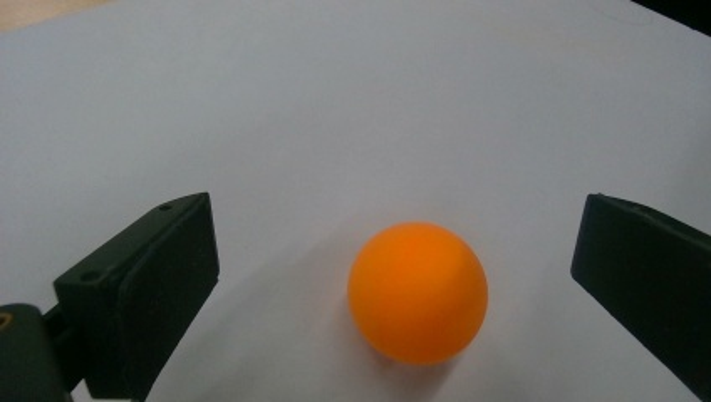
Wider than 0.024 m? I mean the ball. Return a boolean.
True
